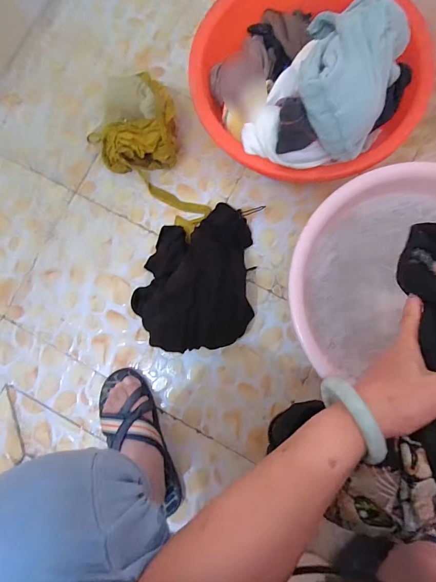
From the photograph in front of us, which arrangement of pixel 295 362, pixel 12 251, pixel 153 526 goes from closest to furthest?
pixel 153 526 < pixel 295 362 < pixel 12 251

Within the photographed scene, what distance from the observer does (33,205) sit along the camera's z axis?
71.5 centimetres

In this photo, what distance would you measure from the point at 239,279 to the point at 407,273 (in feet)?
1.046

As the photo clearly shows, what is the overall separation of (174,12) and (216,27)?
0.701ft

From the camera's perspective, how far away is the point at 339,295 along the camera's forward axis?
1.828ft

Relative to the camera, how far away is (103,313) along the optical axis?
68.2cm

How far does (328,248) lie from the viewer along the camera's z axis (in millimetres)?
563

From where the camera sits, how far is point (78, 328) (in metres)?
0.683

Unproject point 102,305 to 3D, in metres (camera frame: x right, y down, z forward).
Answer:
(-0.233, 0.030, 0.682)

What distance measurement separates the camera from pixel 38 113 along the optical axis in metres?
0.744

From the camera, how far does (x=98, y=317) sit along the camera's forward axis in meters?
0.679

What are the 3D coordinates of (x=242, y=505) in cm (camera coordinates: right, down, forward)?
(1.8, 15.9, 24.9)

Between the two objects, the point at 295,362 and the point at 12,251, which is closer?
the point at 295,362

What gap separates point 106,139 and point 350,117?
0.453 metres

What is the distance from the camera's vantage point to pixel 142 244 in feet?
2.266

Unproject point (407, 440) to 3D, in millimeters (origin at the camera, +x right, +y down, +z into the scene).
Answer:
(162, 127, 288)

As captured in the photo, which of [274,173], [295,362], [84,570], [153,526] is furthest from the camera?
[295,362]

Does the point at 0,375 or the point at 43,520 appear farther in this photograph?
the point at 0,375

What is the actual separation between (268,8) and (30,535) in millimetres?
822

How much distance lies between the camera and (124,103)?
0.670m

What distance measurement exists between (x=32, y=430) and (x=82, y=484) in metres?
0.519

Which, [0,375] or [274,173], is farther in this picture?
[0,375]

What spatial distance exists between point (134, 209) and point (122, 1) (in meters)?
0.481
